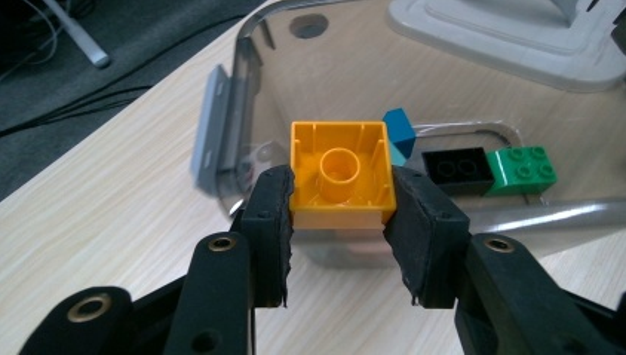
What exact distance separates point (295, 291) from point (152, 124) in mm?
244

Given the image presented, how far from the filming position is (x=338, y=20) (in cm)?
27.4

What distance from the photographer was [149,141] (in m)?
0.34

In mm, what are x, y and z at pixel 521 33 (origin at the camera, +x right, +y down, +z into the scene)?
(214, -148, 327)

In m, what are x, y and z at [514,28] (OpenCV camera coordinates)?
(0.209, -0.155, 0.332)

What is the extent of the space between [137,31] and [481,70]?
5.641 ft

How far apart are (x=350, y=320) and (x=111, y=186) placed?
25.9 centimetres

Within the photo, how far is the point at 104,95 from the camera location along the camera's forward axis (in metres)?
1.36

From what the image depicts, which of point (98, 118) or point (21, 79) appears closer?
point (98, 118)

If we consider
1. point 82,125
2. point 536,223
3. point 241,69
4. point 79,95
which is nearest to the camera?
point 536,223

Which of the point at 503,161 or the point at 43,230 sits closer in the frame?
the point at 503,161

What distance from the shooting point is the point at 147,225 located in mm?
290

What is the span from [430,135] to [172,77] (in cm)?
30.2

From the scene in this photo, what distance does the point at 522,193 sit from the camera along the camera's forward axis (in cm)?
25.7

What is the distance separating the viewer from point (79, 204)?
1.021ft

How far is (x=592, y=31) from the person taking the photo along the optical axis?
31.7cm

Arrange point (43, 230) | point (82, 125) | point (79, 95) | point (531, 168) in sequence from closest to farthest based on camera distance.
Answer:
point (531, 168) < point (43, 230) < point (82, 125) < point (79, 95)

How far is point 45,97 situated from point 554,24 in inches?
71.05

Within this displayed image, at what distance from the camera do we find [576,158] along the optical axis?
0.881 ft

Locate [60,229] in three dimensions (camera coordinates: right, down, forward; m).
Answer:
(-0.238, 0.049, 0.301)

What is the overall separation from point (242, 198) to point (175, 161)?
0.21 metres

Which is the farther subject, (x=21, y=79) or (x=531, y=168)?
(x=21, y=79)

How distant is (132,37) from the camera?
154.3cm
